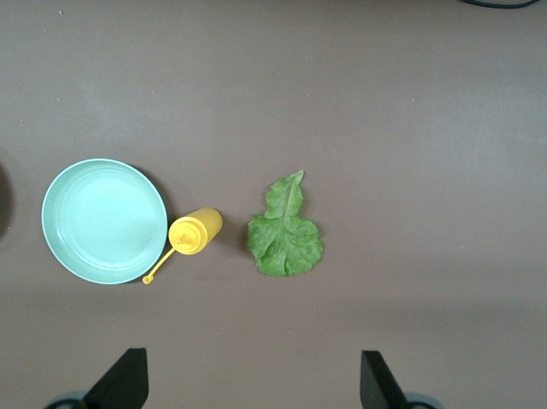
To bring the yellow squeeze bottle located at (195, 230) horizontally closer to the leaf, is moving it leftward in the image the wrong way?
=> yes
If the photo were rotated 90 degrees clockwise, would the yellow squeeze bottle located at (195, 230) appear above or below the leaf?
=> above
